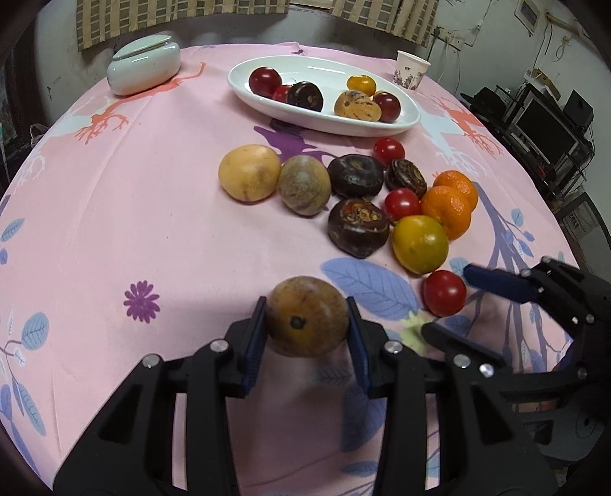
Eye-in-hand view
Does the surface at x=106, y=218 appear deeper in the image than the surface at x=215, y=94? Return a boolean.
False
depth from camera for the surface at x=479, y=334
0.134 m.
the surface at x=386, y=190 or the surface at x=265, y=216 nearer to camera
The surface at x=265, y=216.
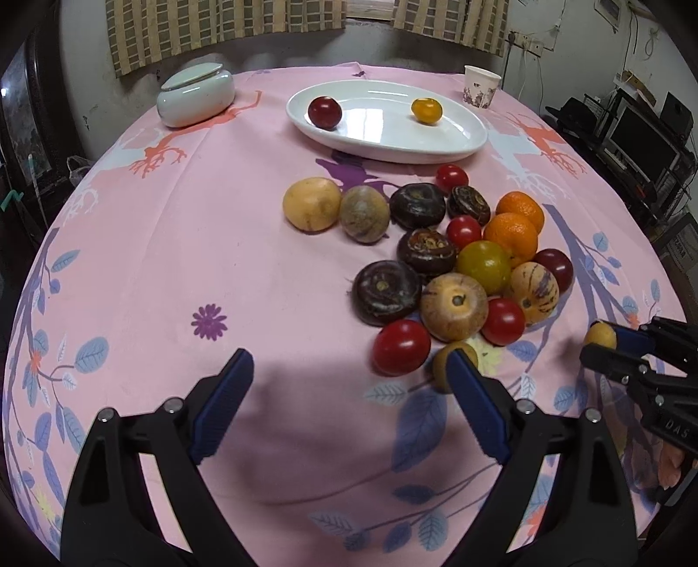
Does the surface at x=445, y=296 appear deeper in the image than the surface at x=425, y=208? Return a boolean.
False
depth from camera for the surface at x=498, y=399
0.074 m.
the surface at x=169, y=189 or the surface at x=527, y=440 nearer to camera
The surface at x=527, y=440.
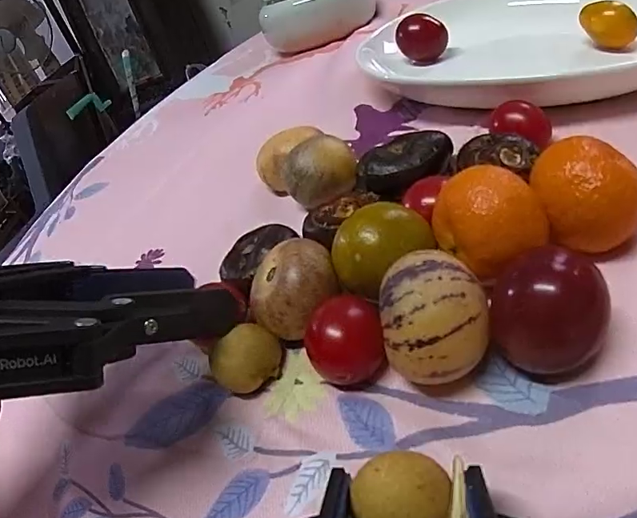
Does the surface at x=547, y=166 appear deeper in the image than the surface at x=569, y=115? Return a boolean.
False
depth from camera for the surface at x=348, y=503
0.102 m.
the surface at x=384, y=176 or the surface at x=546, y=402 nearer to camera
The surface at x=546, y=402.
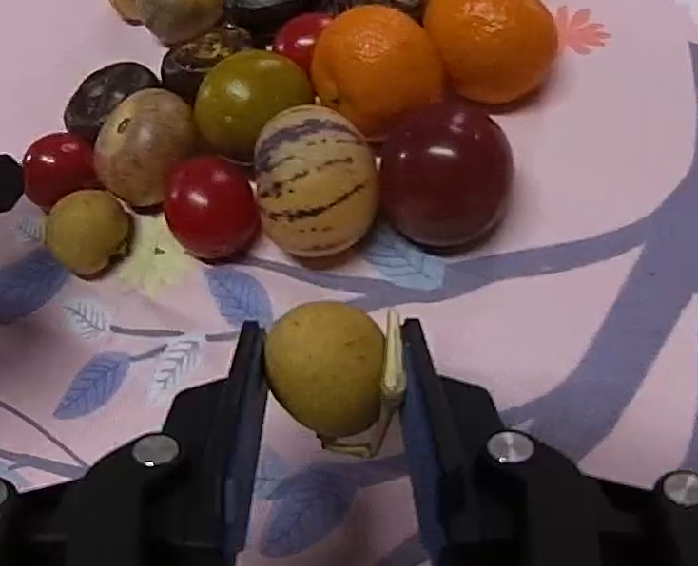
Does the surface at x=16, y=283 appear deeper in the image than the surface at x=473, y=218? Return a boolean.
True
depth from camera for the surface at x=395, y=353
0.112 m.
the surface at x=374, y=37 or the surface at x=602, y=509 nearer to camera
The surface at x=602, y=509.
